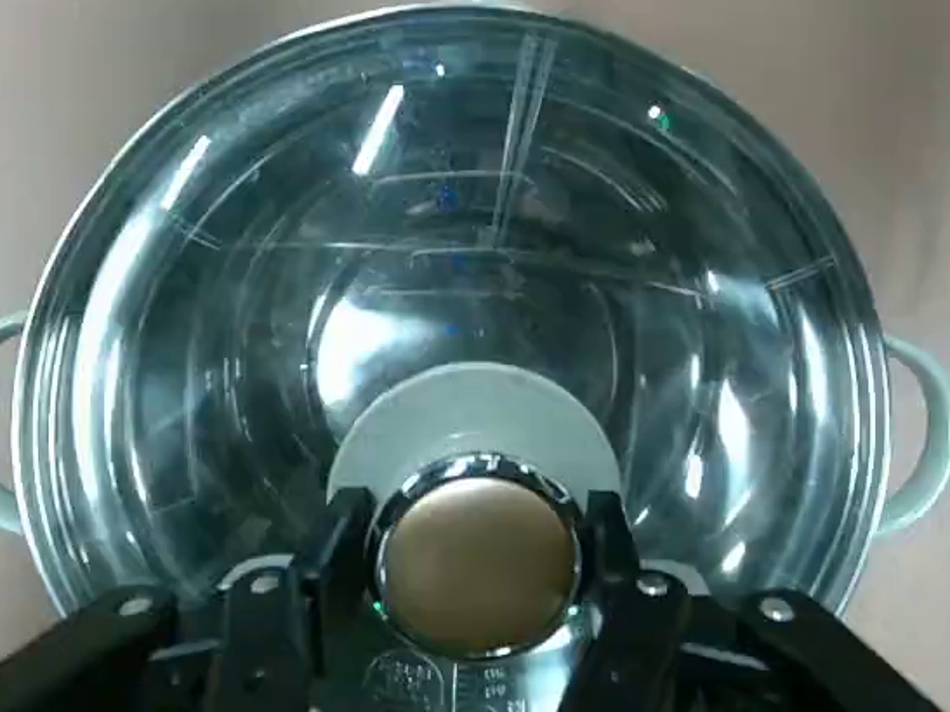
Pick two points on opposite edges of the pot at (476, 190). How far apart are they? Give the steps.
Actual span ≈ 21.6 cm
Edges: (35, 294), (868, 293)
Span in pixels = sqrt((868 - 35)^2 + (294 - 293)^2) = 833 px
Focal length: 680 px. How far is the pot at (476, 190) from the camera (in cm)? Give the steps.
Depth = focal length * actual span / span in pixels = 680 * 21.6 / 833 = 17.6 cm
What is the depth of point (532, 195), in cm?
19.3
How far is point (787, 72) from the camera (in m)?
0.31
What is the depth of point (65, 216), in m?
0.30
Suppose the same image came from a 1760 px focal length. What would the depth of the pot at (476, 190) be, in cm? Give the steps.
Depth = focal length * actual span / span in pixels = 1760 * 21.6 / 833 = 45.6 cm
